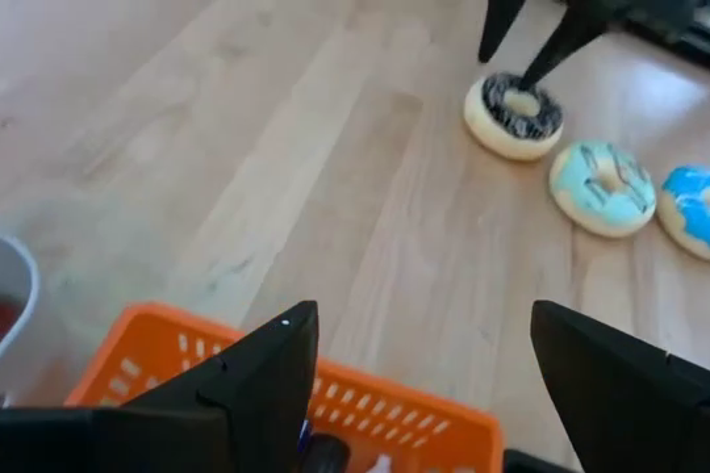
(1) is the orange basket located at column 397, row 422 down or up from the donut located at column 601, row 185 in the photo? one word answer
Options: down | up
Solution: down
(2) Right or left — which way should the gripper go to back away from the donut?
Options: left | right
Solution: left
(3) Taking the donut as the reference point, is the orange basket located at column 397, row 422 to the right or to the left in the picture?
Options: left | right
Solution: left
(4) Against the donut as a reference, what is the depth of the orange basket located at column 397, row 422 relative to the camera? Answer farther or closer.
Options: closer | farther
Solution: closer
